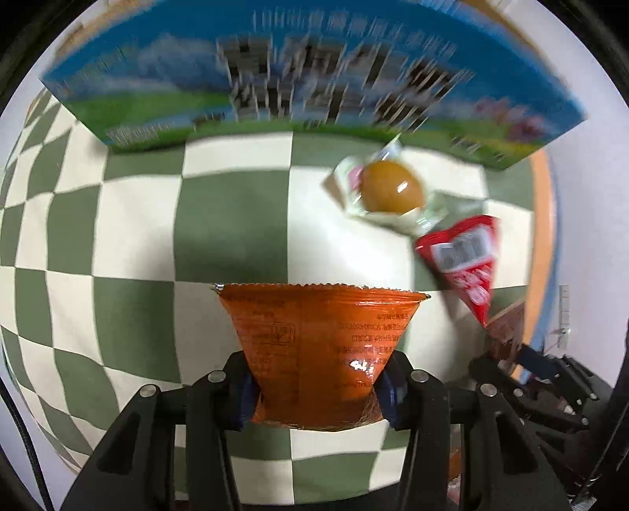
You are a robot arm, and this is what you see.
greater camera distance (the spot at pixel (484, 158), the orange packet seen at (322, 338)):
The spot at pixel (484, 158).
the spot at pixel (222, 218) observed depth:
13.6 cm.
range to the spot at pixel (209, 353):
13.6 cm.
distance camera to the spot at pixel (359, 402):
7.9 cm.
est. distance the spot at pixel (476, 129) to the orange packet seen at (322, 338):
16.1 cm.
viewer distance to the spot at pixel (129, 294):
12.8 cm.
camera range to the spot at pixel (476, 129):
11.5 cm.
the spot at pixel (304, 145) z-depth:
13.8 cm.
